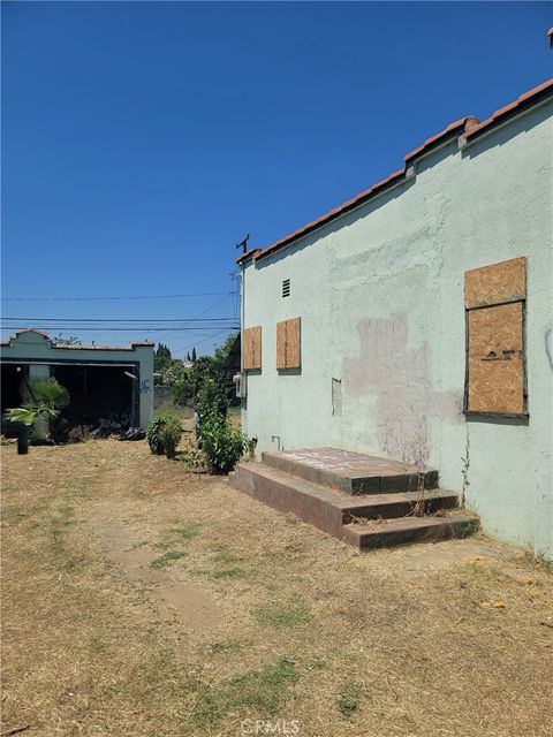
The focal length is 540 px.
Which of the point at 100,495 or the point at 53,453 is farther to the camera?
the point at 53,453

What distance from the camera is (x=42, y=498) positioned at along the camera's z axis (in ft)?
29.9

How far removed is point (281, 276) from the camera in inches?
429

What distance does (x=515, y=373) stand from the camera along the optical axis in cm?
525

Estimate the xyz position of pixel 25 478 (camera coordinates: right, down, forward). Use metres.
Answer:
(-5.22, 2.29, 11.20)

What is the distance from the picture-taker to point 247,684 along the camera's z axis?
2986 mm

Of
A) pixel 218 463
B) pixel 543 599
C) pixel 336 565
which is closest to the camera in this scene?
pixel 543 599

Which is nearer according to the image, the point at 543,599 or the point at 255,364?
the point at 543,599

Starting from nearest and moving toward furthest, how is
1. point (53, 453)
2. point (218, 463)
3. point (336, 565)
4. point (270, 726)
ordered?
point (270, 726) < point (336, 565) < point (218, 463) < point (53, 453)

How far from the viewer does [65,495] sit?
9.27 metres

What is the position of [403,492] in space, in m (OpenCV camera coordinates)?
(1.48, 1.44, 6.26)

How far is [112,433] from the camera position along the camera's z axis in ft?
64.1

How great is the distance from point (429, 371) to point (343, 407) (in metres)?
2.22

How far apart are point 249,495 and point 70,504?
112 inches

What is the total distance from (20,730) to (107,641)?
0.93 m

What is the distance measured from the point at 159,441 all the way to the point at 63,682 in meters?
11.3

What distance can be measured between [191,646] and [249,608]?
0.67 m

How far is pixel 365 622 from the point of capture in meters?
3.76

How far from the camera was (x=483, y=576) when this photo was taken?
4.46 meters

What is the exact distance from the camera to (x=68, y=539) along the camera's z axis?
6.37 meters

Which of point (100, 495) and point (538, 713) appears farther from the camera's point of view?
point (100, 495)

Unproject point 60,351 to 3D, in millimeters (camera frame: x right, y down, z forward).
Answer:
(-7677, -594, 19109)

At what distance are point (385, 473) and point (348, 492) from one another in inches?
20.9
